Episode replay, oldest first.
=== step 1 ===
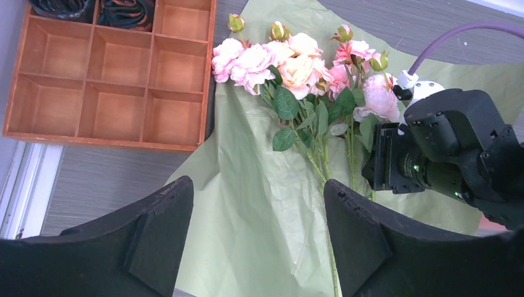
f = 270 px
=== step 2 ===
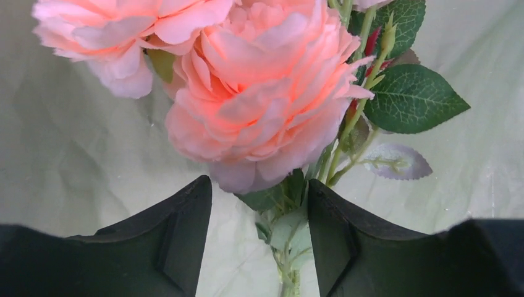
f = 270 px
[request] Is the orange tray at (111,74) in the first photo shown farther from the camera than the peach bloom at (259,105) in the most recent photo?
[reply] Yes.
